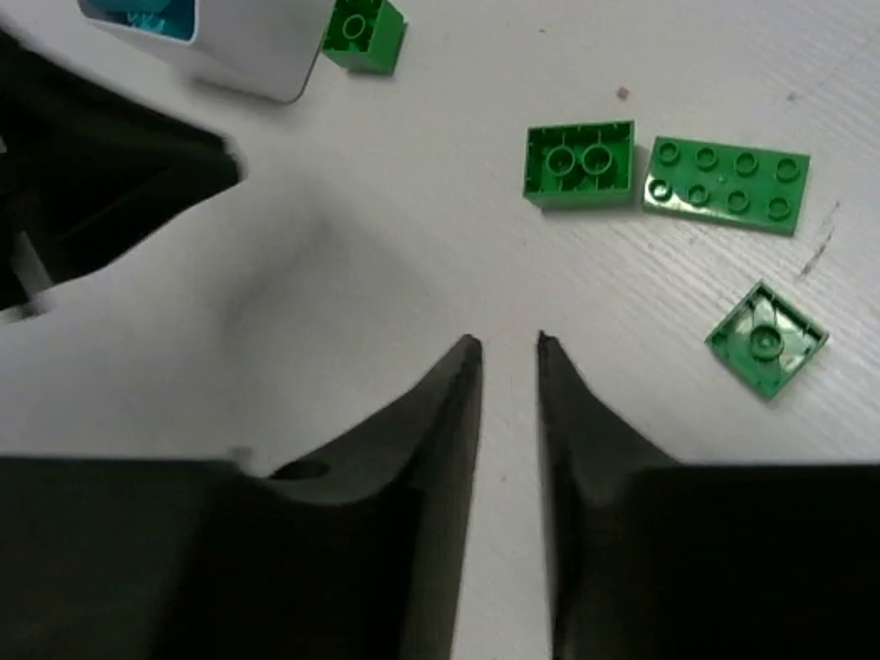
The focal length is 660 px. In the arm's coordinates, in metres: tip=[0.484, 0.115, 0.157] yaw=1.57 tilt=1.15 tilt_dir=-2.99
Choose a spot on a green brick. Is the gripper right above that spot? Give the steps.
Green brick: at (726, 183)
Spot straight below the gripper: (628, 389)
Gap right in the picture ≈ 0.046 m
Gap up in the picture ≈ 0.081 m
Picture right, in the arm's axes = (cos(yaw), sin(yaw)) = (cos(1.57), sin(1.57)) = (0.001, 1.000)
Picture up, in the arm's axes = (-sin(yaw), cos(yaw)) = (-1.000, 0.001)
Move = gap right * picture right + gap up * picture up = 0.046 * (0.001, 1.000) + 0.081 * (-1.000, 0.001) = (-0.081, 0.046) m
Target = tip + move = (0.484, 0.115) + (-0.081, 0.046) = (0.403, 0.161) m
Distance to move = sqrt((-0.081)^2 + 0.046^2) = 0.093 m
Lined up (within 0.02 m)? 0.093 >= 0.02, so no
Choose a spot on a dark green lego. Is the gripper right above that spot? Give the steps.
Dark green lego: at (363, 36)
Spot straight below the gripper: (628, 389)
Gap right in the picture ≈ -0.126 m
Gap up in the picture ≈ 0.179 m
Picture right, in the arm's axes = (cos(yaw), sin(yaw)) = (cos(1.57), sin(1.57)) = (0.001, 1.000)
Picture up, in the arm's axes = (-sin(yaw), cos(yaw)) = (-1.000, 0.001)
Move = gap right * picture right + gap up * picture up = -0.126 * (0.001, 1.000) + 0.179 * (-1.000, 0.001) = (-0.179, -0.126) m
Target = tip + move = (0.484, 0.115) + (-0.179, -0.126) = (0.305, -0.011) m
Distance to move = sqrt((-0.179)^2 + (-0.126)^2) = 0.219 m
Lined up (within 0.02 m)? 0.219 >= 0.02, so no
